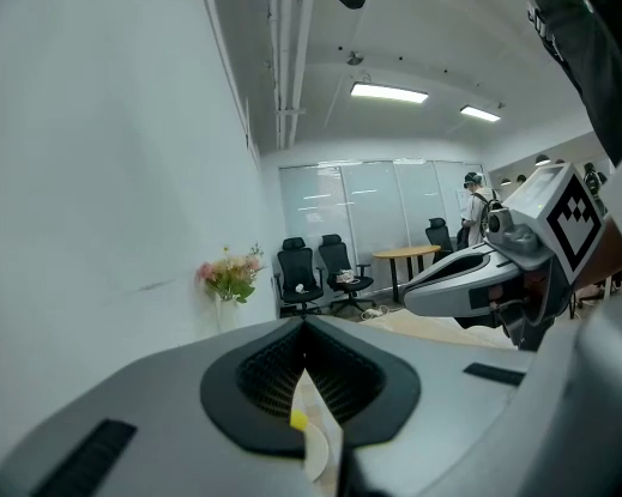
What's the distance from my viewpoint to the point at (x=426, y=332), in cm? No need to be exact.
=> The range from the camera to the point at (x=426, y=332) is 52cm.
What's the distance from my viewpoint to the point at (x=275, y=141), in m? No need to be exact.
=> In this image, the depth of the point at (x=275, y=141) is roughly 2.68m.
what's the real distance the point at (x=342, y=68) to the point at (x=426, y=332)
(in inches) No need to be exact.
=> Going straight from the point at (x=342, y=68) to the point at (x=426, y=332) covers 120in.
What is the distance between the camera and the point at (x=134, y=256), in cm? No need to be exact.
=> The point at (x=134, y=256) sits 21cm from the camera.
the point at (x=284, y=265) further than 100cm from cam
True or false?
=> true
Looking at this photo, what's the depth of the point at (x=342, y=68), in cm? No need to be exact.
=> Seen from the camera, the point at (x=342, y=68) lies at a depth of 181cm.
